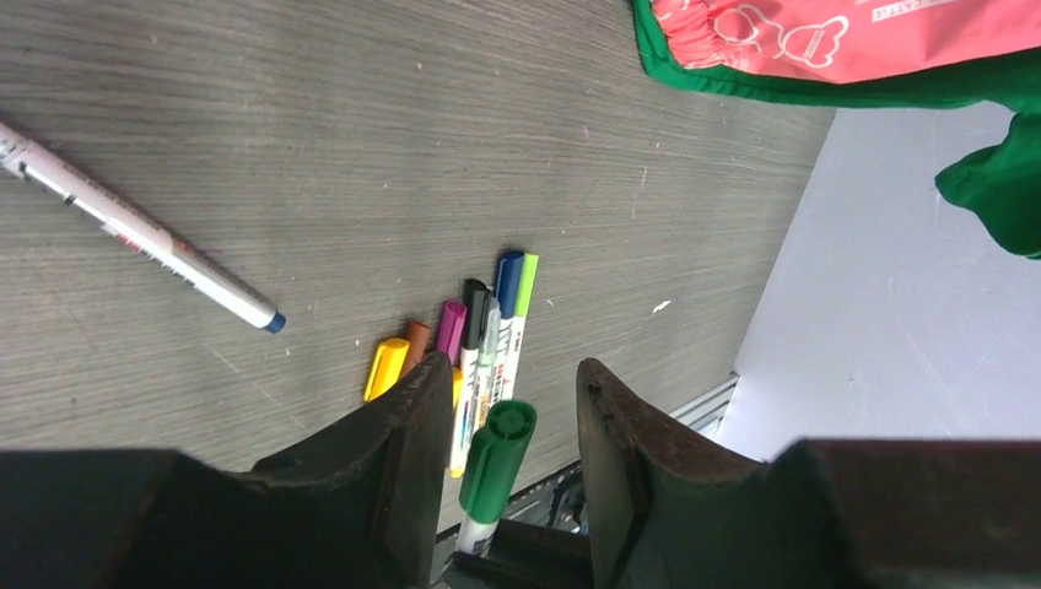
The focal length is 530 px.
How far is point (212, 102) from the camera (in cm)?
17.6
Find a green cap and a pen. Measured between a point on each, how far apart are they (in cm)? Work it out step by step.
Green cap: at (496, 447), depth ~ 12.1 cm
Pen: at (31, 162), depth ~ 14.4 cm
Difference across the image ~ 14.7 cm
Depth difference = 14.4 - 12.1 = 2.3 cm
Straight-line distance = sqrt(difference across the image**2 + depth difference**2) = sqrt(14.7**2 + 2.3**2) = 14.9 cm
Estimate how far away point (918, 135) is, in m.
0.57
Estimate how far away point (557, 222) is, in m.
0.33
